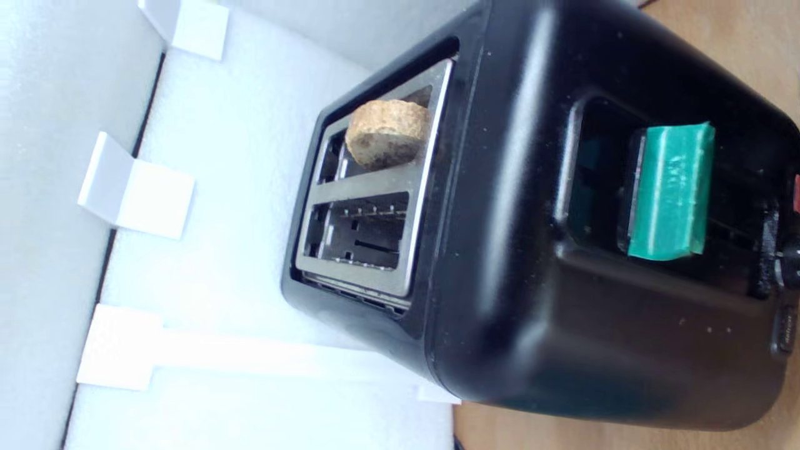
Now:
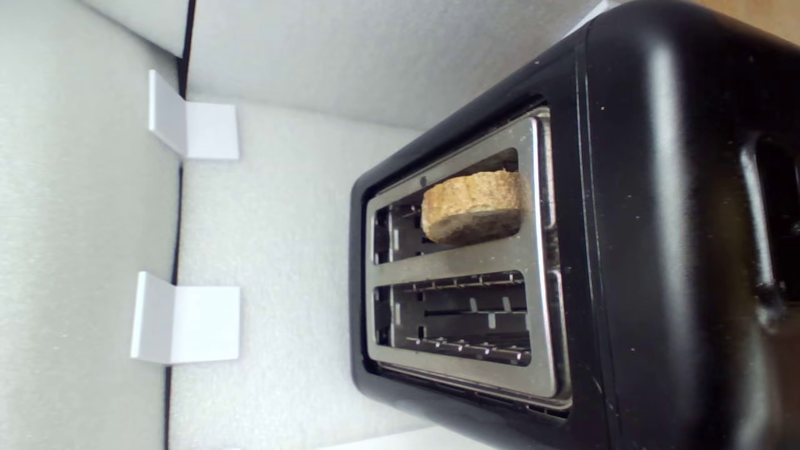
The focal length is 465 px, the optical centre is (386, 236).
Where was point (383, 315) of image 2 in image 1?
[316, 232]
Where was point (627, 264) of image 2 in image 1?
[471, 186]
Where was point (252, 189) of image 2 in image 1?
[228, 92]
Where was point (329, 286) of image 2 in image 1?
[280, 199]
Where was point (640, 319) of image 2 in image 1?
[467, 230]
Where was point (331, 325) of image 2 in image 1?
[273, 233]
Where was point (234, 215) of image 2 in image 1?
[204, 112]
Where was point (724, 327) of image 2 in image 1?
[518, 242]
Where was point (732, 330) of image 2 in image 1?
[523, 246]
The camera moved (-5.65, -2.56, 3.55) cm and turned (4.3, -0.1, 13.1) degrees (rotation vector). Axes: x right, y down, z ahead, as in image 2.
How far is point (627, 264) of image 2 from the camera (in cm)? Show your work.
In image 1: (471, 186)
Lens distortion: small
With the camera's turn undone = (471, 186) rotated by (-4.3, 0.1, -13.1) degrees = (462, 203)
Disparity in x = 462 - 627 = -165 px
Pixels from centre = 462 - 386 = 76 px
Depth = (focal length * move right - pixels from centre * move ahead) / disparity = (465 * (-5.65) - 76 * 3.55) / (-165) = (-2627.25 - 269.8) / (-165) = -2897.05 / (-165) = 17.6 cm
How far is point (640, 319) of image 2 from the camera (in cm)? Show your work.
In image 1: (467, 230)
Lens distortion: small
With the camera's turn undone = (467, 230) rotated by (-4.3, 0.1, -13.1) degrees = (468, 246)
Disparity in x = 468 - 640 = -172 px
Pixels from centre = 468 - 386 = 82 px
Depth = (focal length * move right - pixels from centre * move ahead) / disparity = (465 * (-5.65) - 82 * 3.55) / (-172) = (-2627.25 - 291.1) / (-172) = -2918.35 / (-172) = 17.0 cm
